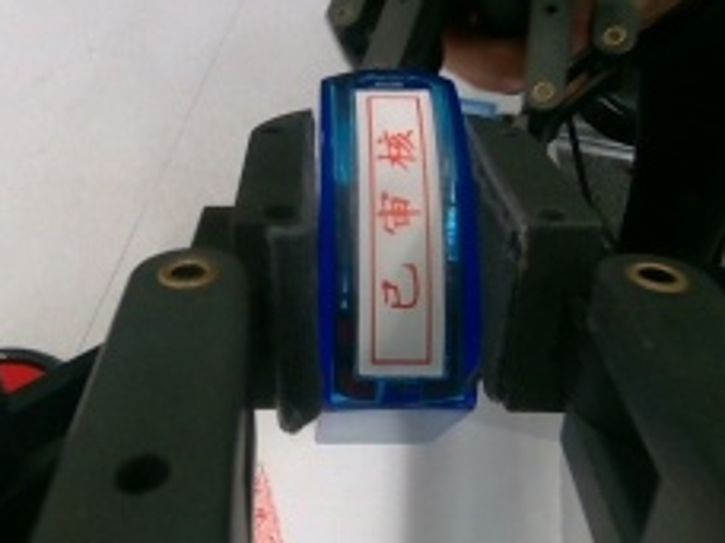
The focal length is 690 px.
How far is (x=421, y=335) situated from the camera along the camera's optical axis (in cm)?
8.6

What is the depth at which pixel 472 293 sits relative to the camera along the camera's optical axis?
8.9 centimetres

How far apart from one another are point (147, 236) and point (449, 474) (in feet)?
0.536

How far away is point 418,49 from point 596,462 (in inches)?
5.73

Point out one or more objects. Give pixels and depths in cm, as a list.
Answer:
- blue stamp [399, 242]: 8.4 cm

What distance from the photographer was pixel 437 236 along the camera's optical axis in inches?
3.34

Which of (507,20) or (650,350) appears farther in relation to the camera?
(507,20)

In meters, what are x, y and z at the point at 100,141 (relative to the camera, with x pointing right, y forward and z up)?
(-0.132, 0.338, 0.066)

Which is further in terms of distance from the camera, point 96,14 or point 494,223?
point 96,14

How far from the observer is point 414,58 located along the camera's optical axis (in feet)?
0.650

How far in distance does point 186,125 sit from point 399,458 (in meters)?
0.203

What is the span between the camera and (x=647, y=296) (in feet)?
0.246

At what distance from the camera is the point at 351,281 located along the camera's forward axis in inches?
3.34

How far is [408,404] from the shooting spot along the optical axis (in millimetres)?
88

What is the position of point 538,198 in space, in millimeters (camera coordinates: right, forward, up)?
(22, 87, 9)

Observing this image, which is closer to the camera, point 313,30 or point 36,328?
point 36,328

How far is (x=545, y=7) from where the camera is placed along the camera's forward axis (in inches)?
6.99
